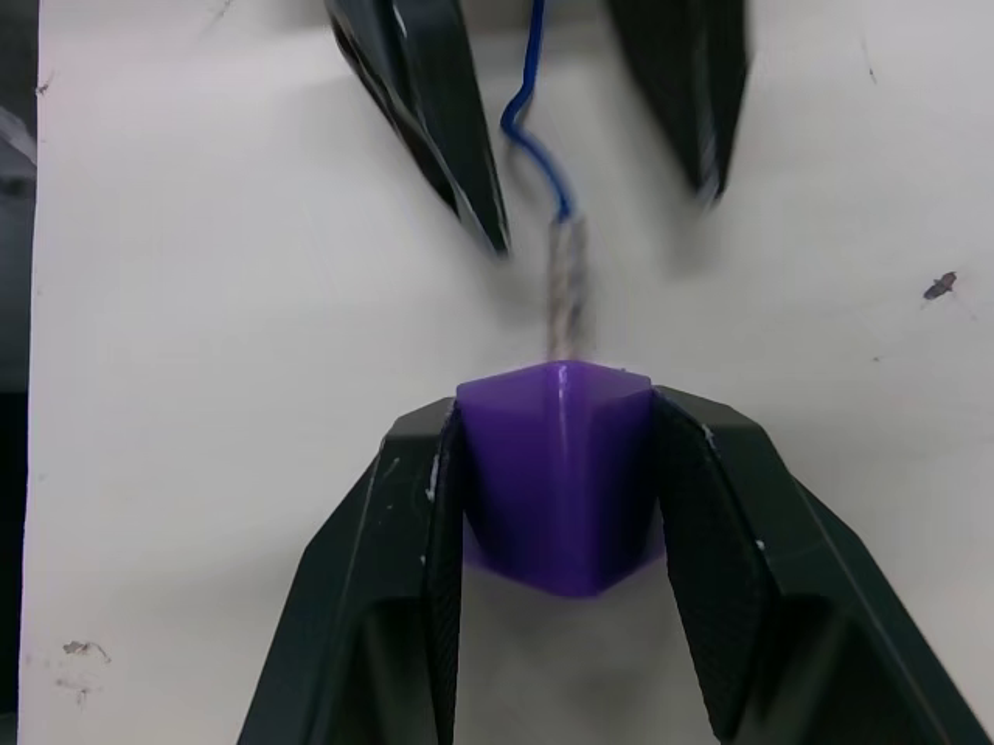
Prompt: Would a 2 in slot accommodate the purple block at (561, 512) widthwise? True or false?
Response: True.

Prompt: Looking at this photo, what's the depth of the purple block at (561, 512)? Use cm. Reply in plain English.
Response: The camera sees the purple block at (561, 512) at a depth of 7.6 cm.

